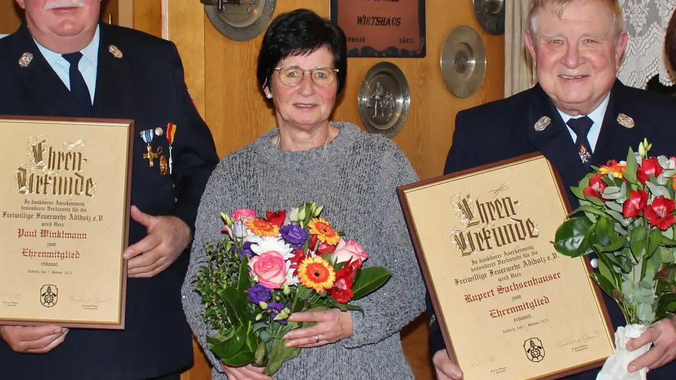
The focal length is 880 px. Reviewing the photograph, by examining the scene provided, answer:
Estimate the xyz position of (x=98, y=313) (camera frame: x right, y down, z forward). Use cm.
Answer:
(-58, 30, 209)

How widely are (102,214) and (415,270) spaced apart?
30.7 inches

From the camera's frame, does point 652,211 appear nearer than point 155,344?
Yes

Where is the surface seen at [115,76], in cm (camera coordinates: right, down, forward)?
(-62, -31, 240)

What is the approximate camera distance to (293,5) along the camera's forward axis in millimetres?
3580

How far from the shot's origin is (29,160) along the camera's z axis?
83.2 inches

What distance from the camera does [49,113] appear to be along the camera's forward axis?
7.54 ft

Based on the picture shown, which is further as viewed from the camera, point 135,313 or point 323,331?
point 135,313

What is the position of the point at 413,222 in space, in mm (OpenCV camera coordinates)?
(164, 72, 1926)

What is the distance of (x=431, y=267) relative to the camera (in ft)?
6.30

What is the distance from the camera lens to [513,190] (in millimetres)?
1920

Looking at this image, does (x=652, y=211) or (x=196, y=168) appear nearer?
(x=652, y=211)

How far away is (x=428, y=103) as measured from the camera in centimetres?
407

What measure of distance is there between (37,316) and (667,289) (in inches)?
56.0

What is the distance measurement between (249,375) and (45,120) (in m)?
0.80

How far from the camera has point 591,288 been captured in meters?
1.89

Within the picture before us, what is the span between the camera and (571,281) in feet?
6.24

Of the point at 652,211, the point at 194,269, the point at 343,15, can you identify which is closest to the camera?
the point at 652,211

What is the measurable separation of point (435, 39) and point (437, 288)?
2.37 metres

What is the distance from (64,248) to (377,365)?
0.81 m

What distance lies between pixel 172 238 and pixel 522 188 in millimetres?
922

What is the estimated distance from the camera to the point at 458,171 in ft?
6.57

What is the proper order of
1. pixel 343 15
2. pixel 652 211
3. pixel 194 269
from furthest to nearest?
1. pixel 343 15
2. pixel 194 269
3. pixel 652 211
